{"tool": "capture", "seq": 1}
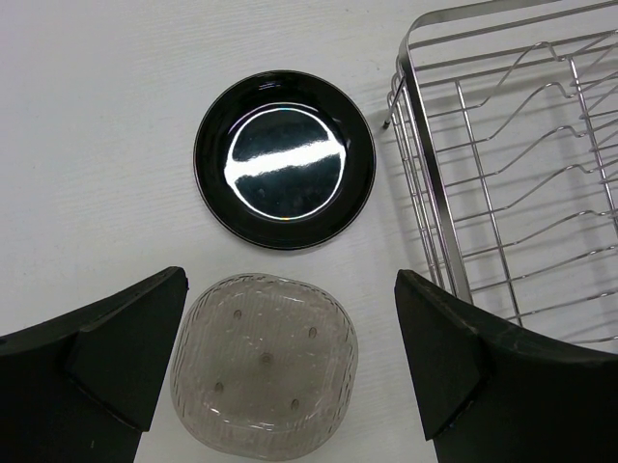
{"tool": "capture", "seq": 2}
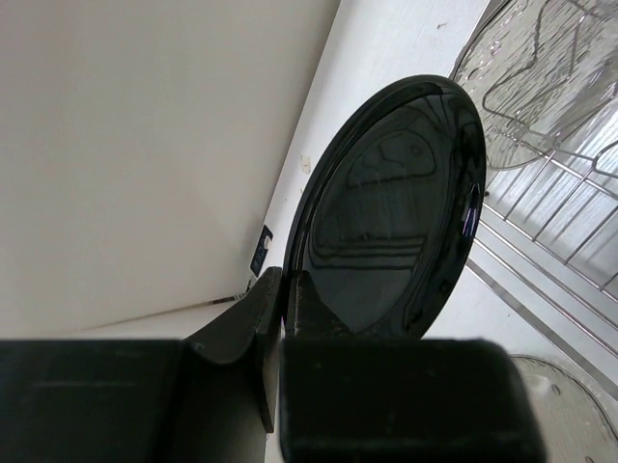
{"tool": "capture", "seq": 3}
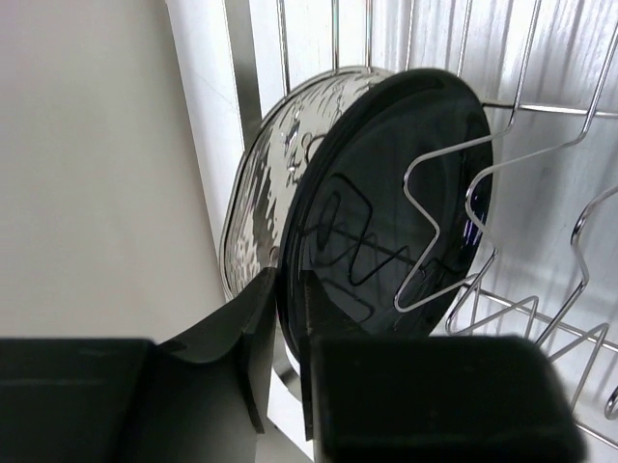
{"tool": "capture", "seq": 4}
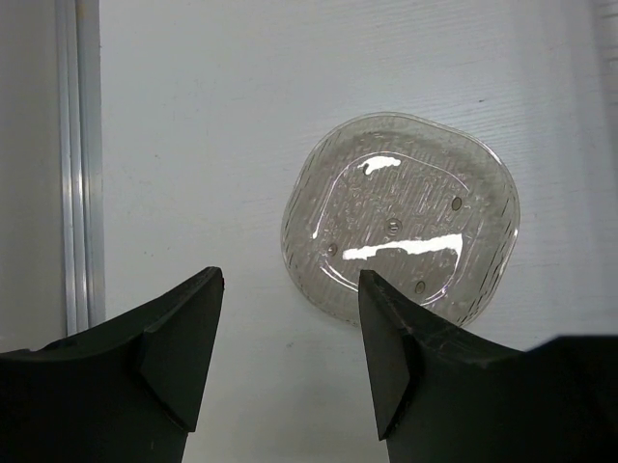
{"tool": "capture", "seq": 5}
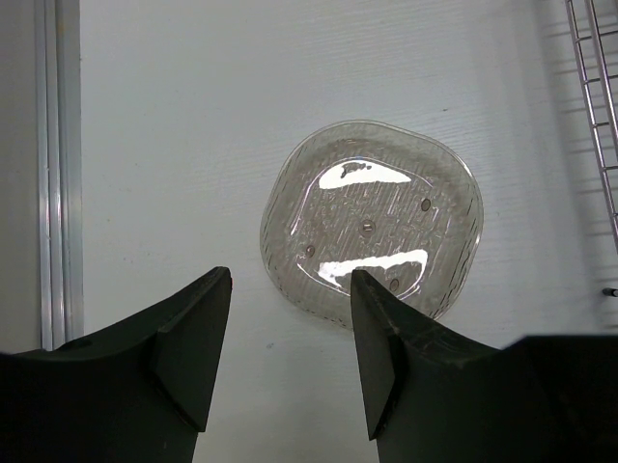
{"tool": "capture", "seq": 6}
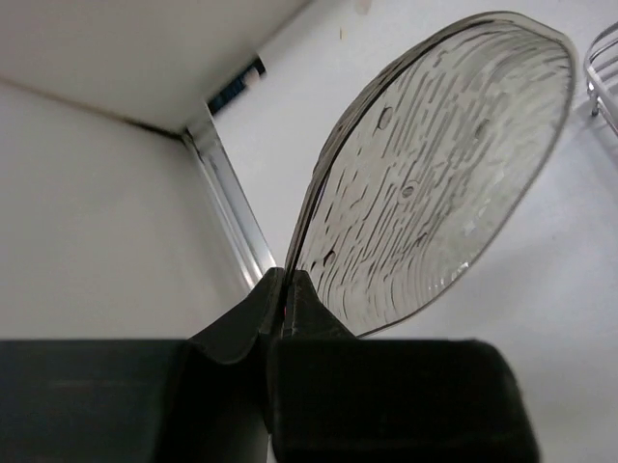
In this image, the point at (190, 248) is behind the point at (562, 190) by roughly 18 cm.
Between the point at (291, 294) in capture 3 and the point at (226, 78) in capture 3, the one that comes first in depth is the point at (291, 294) in capture 3.
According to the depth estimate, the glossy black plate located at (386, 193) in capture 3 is 17 cm from the camera.
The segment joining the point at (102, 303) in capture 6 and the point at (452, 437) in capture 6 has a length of 44 cm.
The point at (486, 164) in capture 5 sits 27 cm from the camera.
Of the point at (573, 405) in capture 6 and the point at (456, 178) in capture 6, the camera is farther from the point at (573, 405) in capture 6.
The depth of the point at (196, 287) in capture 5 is 12 cm.
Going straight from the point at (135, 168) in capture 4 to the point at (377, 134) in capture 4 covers 20 cm.
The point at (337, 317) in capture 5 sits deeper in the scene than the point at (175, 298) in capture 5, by 15 cm.
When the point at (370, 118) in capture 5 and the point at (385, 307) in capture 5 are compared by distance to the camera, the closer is the point at (385, 307) in capture 5.
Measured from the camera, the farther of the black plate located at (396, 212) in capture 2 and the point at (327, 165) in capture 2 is the black plate located at (396, 212) in capture 2.
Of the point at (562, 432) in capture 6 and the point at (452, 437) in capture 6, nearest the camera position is the point at (452, 437) in capture 6.
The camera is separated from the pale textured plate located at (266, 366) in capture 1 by 32 cm.
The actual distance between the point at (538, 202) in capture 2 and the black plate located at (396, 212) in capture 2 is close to 24 cm.
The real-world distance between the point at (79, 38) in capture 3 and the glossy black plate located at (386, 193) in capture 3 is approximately 37 cm.
